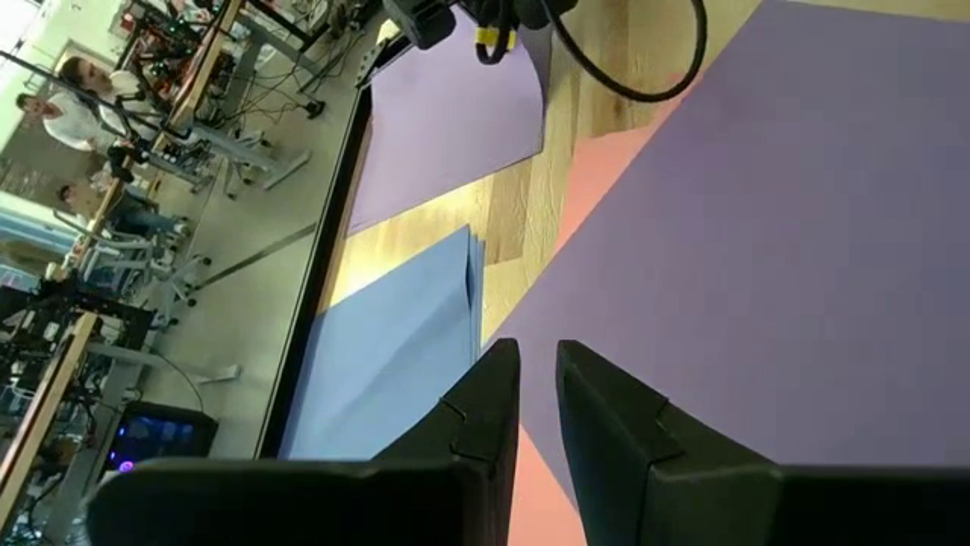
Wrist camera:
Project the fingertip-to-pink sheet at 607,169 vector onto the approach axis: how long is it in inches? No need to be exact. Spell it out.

ten inches

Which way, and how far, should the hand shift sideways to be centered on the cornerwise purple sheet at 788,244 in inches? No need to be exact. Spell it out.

right: six inches

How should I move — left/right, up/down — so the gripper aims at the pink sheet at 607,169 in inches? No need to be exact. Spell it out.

right: three inches, up: zero inches

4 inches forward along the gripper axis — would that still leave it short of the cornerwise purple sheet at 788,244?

yes

